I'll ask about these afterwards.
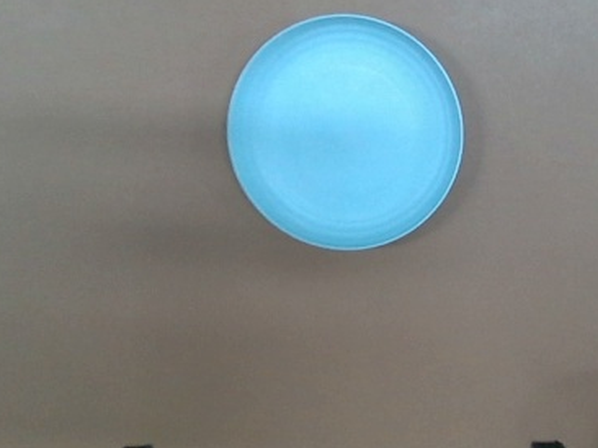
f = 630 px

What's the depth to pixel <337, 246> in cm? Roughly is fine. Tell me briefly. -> The range from the camera to pixel <337, 246> is 56 centimeters.
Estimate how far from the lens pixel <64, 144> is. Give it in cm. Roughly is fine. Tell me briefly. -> The image puts pixel <64, 144> at a depth of 61 centimeters.
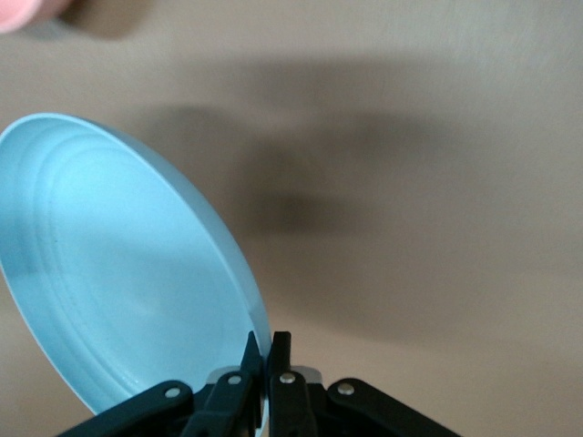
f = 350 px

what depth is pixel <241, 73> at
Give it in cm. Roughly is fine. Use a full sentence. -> Seen from the camera, pixel <241, 73> lies at a depth of 27 centimeters.
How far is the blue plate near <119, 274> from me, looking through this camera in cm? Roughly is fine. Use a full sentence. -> Along the camera's viewing axis, the blue plate near <119, 274> is 20 centimeters out.
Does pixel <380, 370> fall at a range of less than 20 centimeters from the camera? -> No.
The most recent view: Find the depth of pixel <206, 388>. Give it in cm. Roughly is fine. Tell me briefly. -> Pixel <206, 388> has a depth from the camera of 12 centimeters.
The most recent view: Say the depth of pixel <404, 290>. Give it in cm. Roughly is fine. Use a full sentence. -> Relative to the camera, pixel <404, 290> sits at a depth of 30 centimeters.
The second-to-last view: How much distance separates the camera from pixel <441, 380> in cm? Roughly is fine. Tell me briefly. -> Pixel <441, 380> sits 60 centimeters from the camera.
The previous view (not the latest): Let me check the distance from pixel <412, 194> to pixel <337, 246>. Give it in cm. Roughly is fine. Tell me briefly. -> distance from pixel <412, 194> to pixel <337, 246> is roughly 8 centimeters
